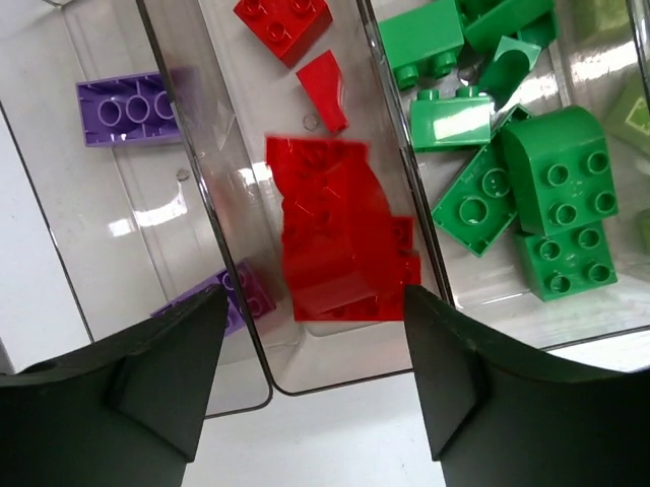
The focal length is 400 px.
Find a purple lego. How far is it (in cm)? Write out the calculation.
Location: (125, 111)
Opposite edges: (123, 77), (132, 144)
Apparent span = sqrt((132 - 123)**2 + (144 - 77)**2) = 68 px
True span ~ 3.2 cm
Distance = focal length * true span / apparent span = 400 * 3.2 / 68 = 18.8 cm
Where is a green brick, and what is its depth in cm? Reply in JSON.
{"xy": [567, 263], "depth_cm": 17.2}
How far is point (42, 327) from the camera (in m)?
0.258
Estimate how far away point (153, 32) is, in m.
0.150
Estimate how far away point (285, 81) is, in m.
0.201
